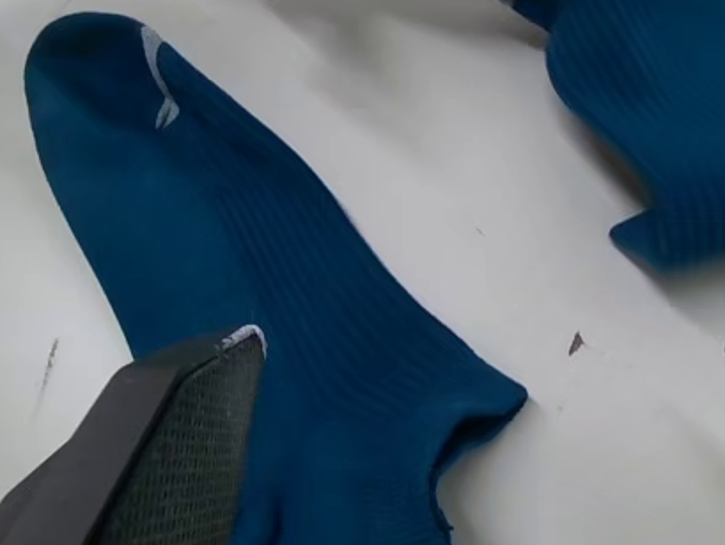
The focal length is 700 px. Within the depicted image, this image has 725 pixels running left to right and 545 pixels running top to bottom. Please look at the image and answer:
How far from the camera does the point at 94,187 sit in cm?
23.2

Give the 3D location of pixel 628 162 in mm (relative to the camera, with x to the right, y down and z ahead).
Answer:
(78, -32, 196)

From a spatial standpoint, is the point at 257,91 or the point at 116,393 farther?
the point at 257,91

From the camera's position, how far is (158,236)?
8.59 inches

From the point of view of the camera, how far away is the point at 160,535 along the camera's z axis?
69mm

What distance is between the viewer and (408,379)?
18.2 cm

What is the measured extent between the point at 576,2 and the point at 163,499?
0.205m

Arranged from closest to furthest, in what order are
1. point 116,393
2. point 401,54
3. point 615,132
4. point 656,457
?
1. point 116,393
2. point 656,457
3. point 615,132
4. point 401,54

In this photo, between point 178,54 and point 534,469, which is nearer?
point 534,469

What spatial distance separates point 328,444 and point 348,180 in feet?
0.285

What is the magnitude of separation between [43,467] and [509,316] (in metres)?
0.139

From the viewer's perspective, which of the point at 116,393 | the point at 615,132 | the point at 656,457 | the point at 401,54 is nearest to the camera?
the point at 116,393

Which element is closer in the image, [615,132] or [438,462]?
[438,462]

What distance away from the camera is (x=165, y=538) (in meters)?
0.070

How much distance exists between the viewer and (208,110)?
0.238 m

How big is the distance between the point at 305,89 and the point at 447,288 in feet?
0.312

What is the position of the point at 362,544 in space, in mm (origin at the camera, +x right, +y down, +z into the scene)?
(0, 63, 161)

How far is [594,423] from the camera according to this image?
16.8 cm

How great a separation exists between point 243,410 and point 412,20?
0.195 m

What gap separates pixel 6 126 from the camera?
0.263m

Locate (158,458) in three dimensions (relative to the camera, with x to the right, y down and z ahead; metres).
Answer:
(-0.020, 0.018, 0.070)

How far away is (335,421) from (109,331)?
7.7cm

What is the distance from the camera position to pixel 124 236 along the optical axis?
221 millimetres
